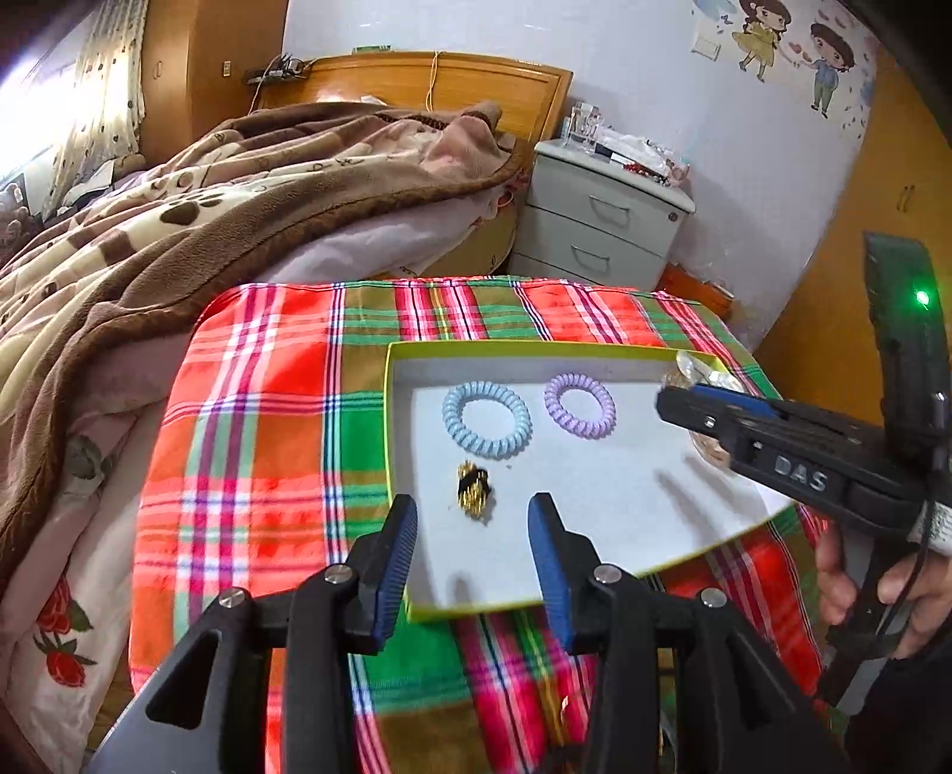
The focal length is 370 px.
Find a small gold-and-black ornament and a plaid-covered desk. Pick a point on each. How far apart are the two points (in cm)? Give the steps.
Small gold-and-black ornament: at (474, 487), depth: about 17.5 cm
Plaid-covered desk: at (261, 417), depth: about 19.1 cm
Difference in the image plane: about 13.0 cm
Depth difference = 19.1 - 17.5 = 1.6 cm
Distance = sqrt(difference in the image plane^2 + depth difference^2) = sqrt(13.0^2 + 1.6^2) = 13.1 cm
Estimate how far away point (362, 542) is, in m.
0.093
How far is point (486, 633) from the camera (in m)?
0.144
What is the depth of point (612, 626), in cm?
6.0
